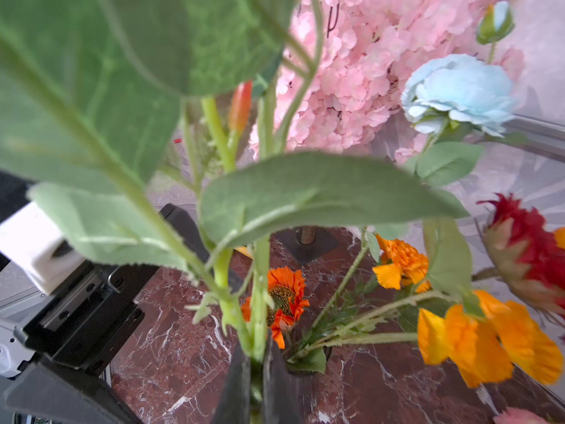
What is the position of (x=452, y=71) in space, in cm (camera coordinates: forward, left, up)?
(21.8, -14.0, 11.0)

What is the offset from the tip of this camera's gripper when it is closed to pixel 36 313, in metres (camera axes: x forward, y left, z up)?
(0.031, 0.136, -0.006)

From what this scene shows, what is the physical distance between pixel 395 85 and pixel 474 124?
22.7 cm

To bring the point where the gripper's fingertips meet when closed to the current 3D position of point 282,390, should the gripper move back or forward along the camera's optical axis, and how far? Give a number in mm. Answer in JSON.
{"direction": "back", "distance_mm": 26}

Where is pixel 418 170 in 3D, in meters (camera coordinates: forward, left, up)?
(0.243, -0.127, 0.037)

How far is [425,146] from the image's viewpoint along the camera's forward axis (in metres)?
0.261

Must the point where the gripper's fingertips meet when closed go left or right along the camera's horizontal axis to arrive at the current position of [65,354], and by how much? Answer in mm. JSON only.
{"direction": "left", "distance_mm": 130}

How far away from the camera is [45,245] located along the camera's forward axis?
0.311ft

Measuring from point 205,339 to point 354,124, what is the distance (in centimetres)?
51.4

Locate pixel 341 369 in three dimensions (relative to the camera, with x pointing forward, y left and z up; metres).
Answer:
(0.497, -0.115, -0.296)

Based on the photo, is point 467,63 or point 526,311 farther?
point 467,63

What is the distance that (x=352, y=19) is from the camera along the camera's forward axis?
1.242 ft

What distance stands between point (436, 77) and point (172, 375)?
607mm

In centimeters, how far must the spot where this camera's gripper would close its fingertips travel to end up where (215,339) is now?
50.0

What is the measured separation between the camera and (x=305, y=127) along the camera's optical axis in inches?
14.34

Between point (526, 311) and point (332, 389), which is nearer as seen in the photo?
point (526, 311)

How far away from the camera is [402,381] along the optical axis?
0.488 metres

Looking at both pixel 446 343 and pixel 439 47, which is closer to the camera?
pixel 446 343

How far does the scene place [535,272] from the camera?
0.571ft

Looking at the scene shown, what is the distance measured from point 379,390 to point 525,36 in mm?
575

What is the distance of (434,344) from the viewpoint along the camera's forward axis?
0.188 meters

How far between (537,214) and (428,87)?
126 millimetres

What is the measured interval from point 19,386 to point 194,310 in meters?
0.493

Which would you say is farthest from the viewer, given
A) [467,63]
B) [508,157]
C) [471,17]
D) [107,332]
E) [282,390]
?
[508,157]

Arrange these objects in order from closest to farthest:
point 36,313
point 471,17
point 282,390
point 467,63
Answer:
point 282,390 → point 36,313 → point 467,63 → point 471,17

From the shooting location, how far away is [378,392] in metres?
0.472

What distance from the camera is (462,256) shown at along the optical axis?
19.9cm
